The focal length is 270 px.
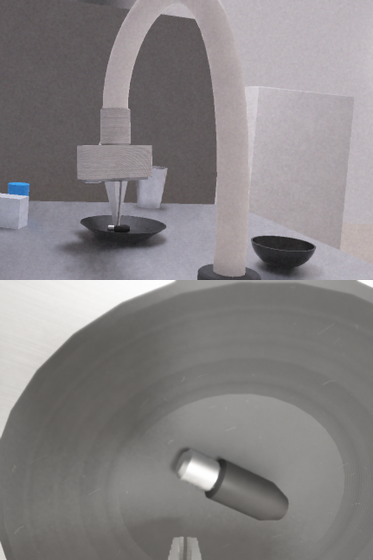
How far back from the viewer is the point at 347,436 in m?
0.096

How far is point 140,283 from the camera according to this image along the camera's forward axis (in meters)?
0.082

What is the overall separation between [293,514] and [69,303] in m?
0.115

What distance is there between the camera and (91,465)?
95 millimetres

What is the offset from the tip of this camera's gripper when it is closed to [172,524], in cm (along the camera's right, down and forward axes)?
(-0.5, 0.0, 1.8)

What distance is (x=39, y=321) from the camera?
8.5 cm

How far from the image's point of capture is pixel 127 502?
10.7 centimetres

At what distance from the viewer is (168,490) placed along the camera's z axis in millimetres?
106

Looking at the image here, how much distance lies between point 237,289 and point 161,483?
7.3 cm

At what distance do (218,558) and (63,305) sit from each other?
0.386 feet

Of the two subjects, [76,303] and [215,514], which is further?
[215,514]

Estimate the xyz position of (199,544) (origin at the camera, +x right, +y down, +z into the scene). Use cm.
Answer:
(0.6, 5.4, 11.6)

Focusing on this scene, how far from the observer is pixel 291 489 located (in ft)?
0.350

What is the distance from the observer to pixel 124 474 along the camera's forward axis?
103 millimetres

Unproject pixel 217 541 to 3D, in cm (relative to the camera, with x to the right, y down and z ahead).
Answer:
(1.4, 5.3, 11.6)

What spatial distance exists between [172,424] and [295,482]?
5.4 cm

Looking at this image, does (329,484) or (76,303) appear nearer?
(76,303)

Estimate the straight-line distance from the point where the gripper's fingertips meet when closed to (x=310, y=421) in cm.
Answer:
6.3

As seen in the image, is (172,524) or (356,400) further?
(172,524)

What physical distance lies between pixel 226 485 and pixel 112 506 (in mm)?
49

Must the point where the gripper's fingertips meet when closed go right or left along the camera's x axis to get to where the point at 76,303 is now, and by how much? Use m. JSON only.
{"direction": "left", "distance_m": 0.034}

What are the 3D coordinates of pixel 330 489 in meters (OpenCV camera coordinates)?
(0.058, 0.028, 0.107)

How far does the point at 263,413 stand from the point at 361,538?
0.070 metres

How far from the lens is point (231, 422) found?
0.313 ft
